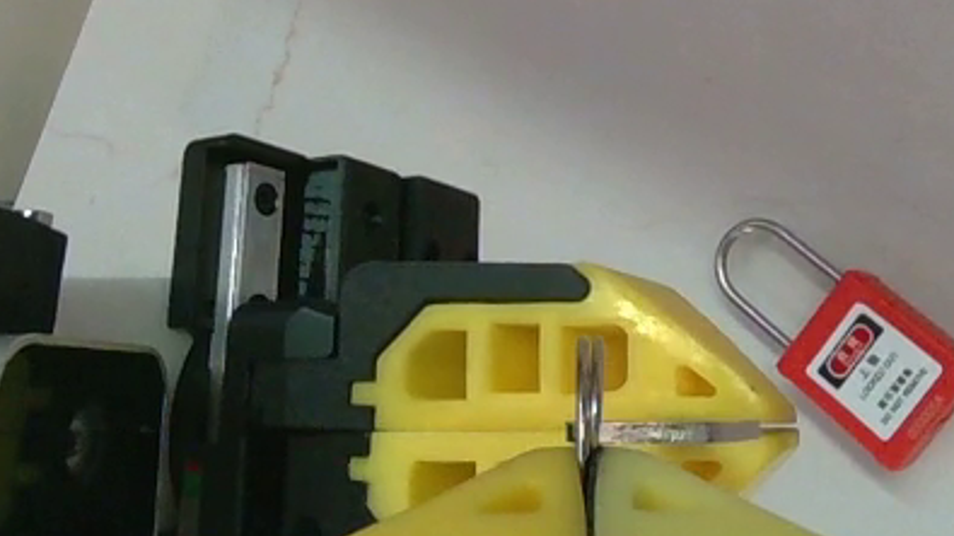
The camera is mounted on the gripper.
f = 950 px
(1) Could you tell me the width of the padlock (cm)? Just the number.
Solution: 3.9
(2) length the padlock please
[cm] Just the number.
Solution: 9.3
(3) What's the depth to the padlock (cm)? Just the number.
Solution: 27.1
